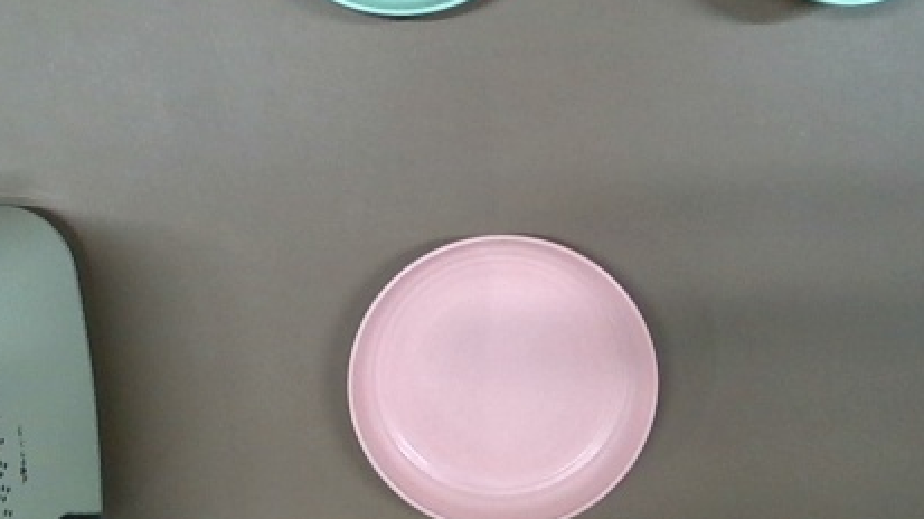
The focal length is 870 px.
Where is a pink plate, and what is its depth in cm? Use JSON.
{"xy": [500, 363], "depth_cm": 58.0}
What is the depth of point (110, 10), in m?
0.556
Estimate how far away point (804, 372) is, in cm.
58.3
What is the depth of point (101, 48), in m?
0.559
